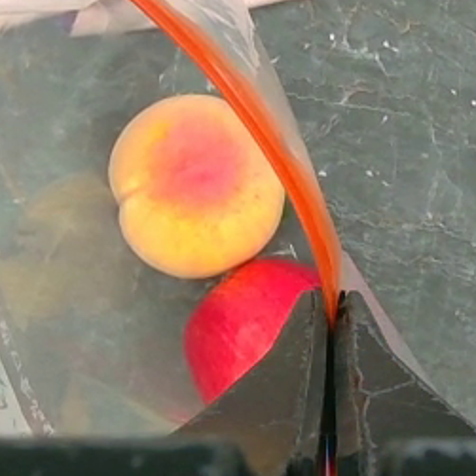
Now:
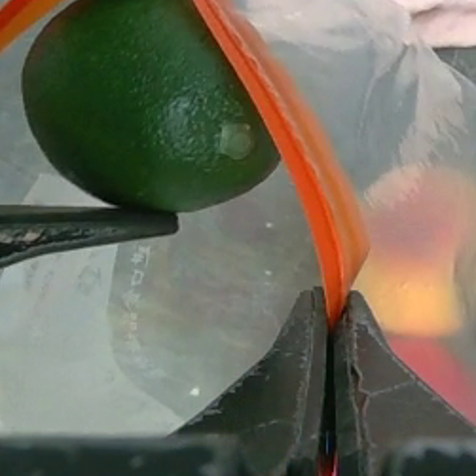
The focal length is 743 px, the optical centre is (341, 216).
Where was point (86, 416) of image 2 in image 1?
out of view
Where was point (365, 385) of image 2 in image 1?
on the gripper
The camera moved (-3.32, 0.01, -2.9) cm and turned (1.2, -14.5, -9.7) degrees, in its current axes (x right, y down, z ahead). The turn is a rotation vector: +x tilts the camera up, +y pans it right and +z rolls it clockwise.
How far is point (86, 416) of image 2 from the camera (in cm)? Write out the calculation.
Match in image 1: out of view, so can't triangulate
Estimated depth ~ 38.6 cm
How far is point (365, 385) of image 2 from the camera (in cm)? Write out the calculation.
Match in image 1: it moves with the camera, so can't triangulate
Estimated depth ~ 9.5 cm
